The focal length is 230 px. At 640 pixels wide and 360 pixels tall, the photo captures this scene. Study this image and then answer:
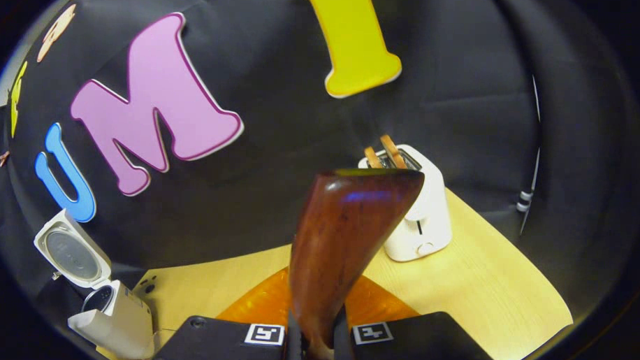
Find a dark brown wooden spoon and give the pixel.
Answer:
(349, 233)

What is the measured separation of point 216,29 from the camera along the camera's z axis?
24.8cm

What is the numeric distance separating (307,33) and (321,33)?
0.023 meters

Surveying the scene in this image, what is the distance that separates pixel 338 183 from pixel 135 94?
0.428 metres

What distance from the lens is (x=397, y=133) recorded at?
43.9 centimetres

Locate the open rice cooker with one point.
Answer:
(115, 327)

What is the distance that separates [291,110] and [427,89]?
10.63 inches

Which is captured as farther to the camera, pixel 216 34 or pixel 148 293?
pixel 148 293

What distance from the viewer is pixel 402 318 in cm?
7.6

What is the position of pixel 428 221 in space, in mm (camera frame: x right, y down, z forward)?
(163, 73, 304)

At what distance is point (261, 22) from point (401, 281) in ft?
1.715

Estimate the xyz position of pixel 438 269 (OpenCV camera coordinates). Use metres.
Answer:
(0.194, 0.167, 0.302)

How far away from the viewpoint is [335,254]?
61mm

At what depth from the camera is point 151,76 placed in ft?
0.853

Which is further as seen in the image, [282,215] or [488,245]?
[282,215]

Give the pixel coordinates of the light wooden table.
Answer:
(489, 289)

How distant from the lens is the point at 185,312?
1.301 ft

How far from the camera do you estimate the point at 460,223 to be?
36.3cm

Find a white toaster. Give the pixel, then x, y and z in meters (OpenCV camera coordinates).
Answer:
[423,226], at (0.156, 0.080, 0.307)

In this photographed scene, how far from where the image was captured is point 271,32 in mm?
272

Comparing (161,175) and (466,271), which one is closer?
(466,271)
